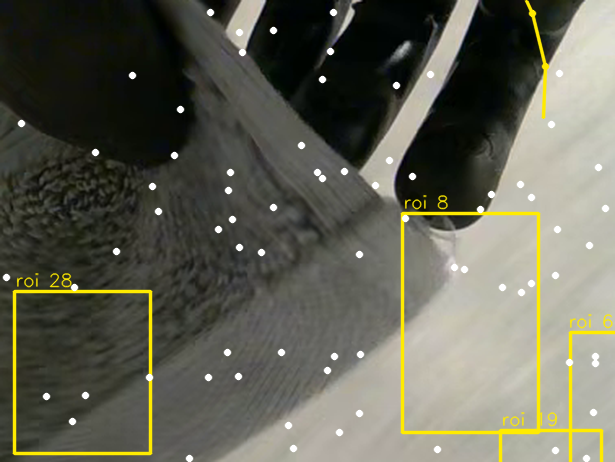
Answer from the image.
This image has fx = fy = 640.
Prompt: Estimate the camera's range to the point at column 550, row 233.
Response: About 0.644 meters.

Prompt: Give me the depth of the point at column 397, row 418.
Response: About 0.567 meters.

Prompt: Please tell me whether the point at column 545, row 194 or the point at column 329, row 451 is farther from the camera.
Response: The point at column 545, row 194.

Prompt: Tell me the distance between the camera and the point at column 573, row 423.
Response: About 0.579 meters.

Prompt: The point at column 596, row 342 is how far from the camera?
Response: About 0.607 meters.

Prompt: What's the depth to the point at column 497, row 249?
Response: About 0.632 meters.

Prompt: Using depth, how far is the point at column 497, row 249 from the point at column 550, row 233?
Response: About 0.057 meters.

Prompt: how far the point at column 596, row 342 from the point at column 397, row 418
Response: About 0.197 meters.

